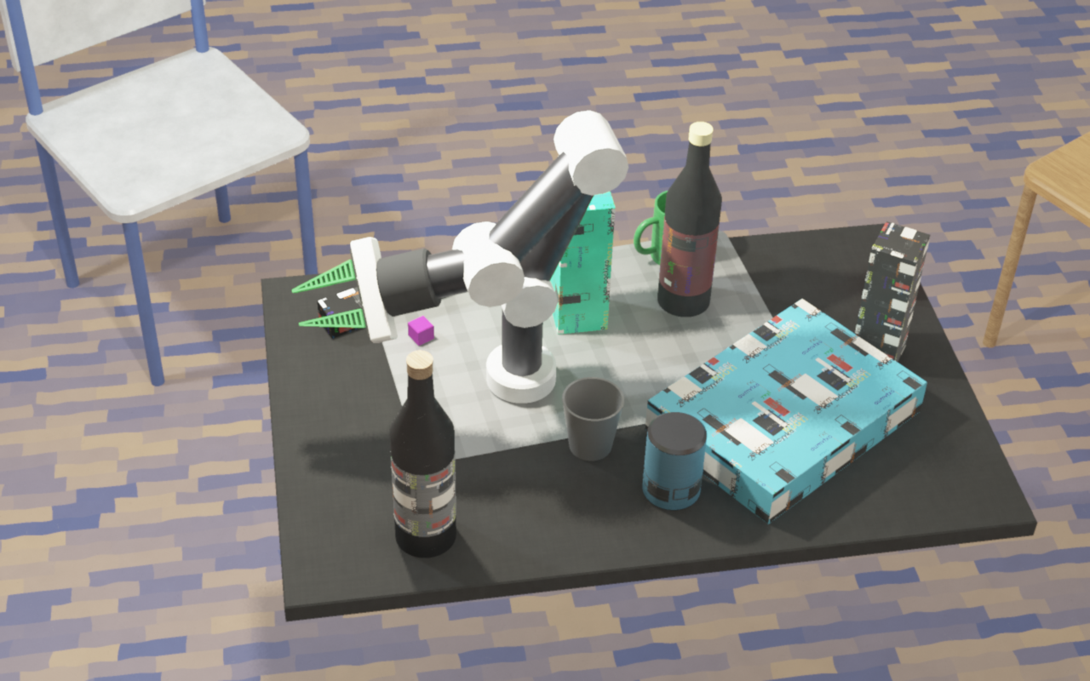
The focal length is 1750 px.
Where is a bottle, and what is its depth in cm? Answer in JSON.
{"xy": [423, 466], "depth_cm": 203.0}
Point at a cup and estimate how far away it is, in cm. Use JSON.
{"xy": [592, 416], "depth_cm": 229.0}
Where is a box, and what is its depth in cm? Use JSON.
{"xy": [791, 407], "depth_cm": 226.9}
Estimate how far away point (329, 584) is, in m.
2.11
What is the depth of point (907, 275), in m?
2.28
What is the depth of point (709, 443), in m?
2.22
